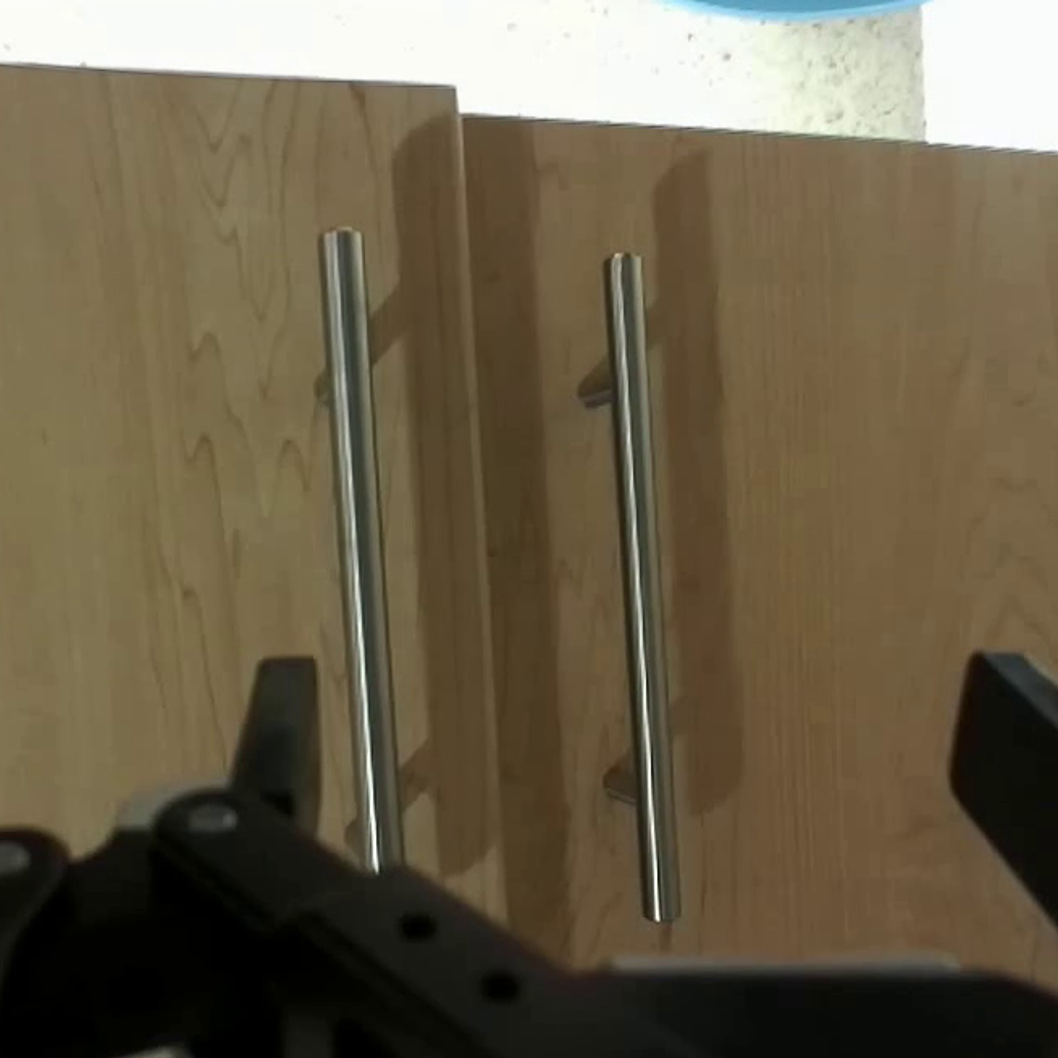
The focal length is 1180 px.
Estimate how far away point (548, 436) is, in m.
0.39
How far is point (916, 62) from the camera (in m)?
0.81
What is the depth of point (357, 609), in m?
0.33
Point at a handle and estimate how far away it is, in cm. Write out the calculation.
Location: (629, 398)
Edge pixels: (608, 260), (660, 923)
Size in the image = sqrt((660 - 608)^2 + (923 - 260)^2) = 665 px
Physical size ≈ 20.3 cm
Depth = focal length * physical size / size in the image = 1180 * 20.3 / 665 = 36.0 cm
